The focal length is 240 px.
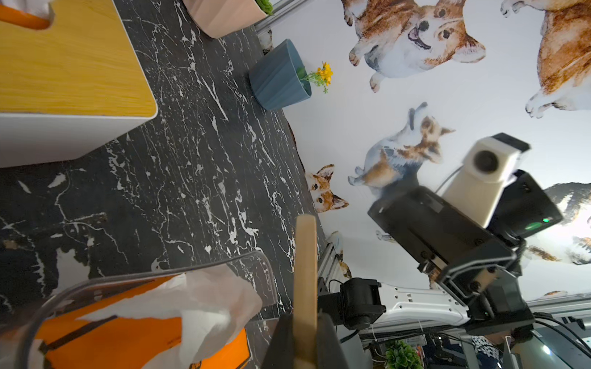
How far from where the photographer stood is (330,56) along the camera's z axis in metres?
0.759

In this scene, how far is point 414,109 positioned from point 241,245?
1.960 feet

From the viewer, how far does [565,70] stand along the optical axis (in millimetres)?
549

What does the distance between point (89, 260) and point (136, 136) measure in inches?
5.31

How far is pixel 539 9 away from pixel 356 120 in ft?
1.570

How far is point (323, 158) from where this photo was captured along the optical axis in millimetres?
809

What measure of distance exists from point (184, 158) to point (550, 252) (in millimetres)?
890

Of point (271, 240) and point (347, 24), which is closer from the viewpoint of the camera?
point (271, 240)

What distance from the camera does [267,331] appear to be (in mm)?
384

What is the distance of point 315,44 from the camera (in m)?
0.770

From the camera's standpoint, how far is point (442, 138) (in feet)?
2.194

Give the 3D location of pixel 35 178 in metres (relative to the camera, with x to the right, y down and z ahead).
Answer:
(-0.200, -0.004, 0.196)

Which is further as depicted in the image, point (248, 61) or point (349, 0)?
point (349, 0)

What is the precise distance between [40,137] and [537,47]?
2.915 ft

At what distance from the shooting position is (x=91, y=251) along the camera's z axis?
21.3cm

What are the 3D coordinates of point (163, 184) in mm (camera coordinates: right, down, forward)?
(-156, 1, 296)

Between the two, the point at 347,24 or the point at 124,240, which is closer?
the point at 124,240

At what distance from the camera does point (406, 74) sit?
68.3cm

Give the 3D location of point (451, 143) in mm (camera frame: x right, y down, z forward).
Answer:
(437, -107, 661)

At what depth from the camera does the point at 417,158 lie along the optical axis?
701 mm

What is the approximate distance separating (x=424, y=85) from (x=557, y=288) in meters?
0.623

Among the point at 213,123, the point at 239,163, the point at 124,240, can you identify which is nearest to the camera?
the point at 124,240

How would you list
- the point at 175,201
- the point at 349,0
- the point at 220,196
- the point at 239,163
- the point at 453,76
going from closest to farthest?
1. the point at 175,201
2. the point at 220,196
3. the point at 239,163
4. the point at 453,76
5. the point at 349,0
